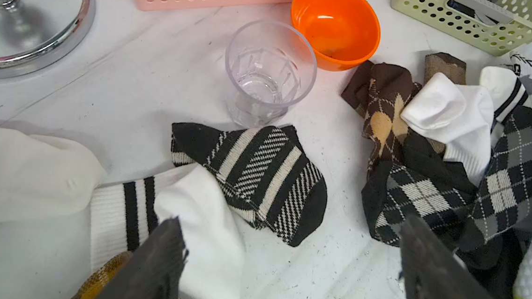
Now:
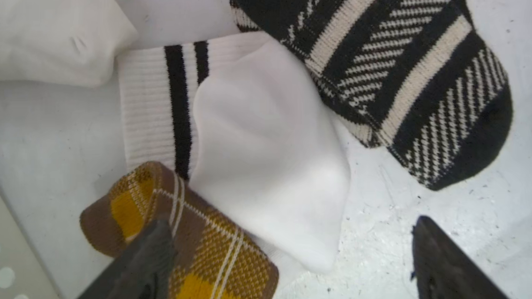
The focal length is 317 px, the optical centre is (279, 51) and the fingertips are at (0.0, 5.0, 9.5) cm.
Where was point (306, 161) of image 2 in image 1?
[218, 239]
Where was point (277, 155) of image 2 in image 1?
[200, 240]
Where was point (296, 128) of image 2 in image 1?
[212, 220]
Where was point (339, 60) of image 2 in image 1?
[234, 174]
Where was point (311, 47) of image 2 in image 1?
[219, 167]
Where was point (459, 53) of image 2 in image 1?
[296, 165]
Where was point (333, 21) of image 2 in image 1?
[230, 153]
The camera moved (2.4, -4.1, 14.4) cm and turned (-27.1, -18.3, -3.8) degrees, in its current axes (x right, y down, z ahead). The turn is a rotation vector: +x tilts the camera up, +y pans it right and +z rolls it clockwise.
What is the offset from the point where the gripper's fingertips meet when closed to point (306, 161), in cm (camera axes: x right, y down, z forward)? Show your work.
Match in image 1: (218, 239)
Lens distortion: small, but non-square pixels can throw off triangulation
Estimated depth ≈ 14.7 cm
Right of the camera ≈ 1.3 cm
Down from the camera ≈ 4.8 cm
From the fingertips = (right, down, depth) - fingertips = (1.3, 4.8, 14.7) - (0.0, 5.0, 9.5) = (1.3, -0.2, 5.2) cm
Would closing now pinch that exact spot? no
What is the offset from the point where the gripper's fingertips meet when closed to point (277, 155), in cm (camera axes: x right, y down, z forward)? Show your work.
Match in image 1: (200, 240)
Lens distortion: small, but non-square pixels can throw off triangulation
Estimated depth ≈ 14.2 cm
Right of the camera ≈ -0.1 cm
Down from the camera ≈ 4.4 cm
From the fingertips = (right, down, depth) - fingertips = (-0.1, 4.4, 14.2) - (0.0, 5.0, 9.5) = (-0.1, -0.6, 4.7) cm
Would closing now pinch that exact spot? no
